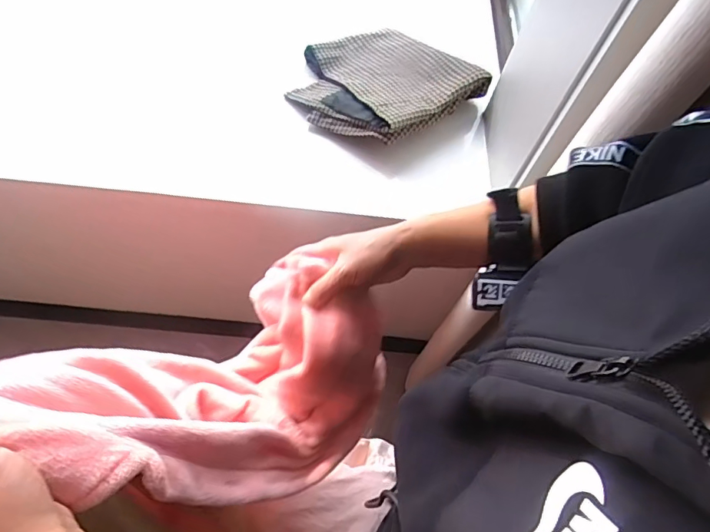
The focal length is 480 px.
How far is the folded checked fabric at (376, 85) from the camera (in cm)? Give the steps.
Opposite edges: (305, 48), (453, 111)
True span ≈ 31.5 cm
Apparent span = √((453 - 305)² + (111 - 48)²) = 161 px
Depth = focal length · true span / apparent span = 480 · 31.5 / 161 = 93.9 cm
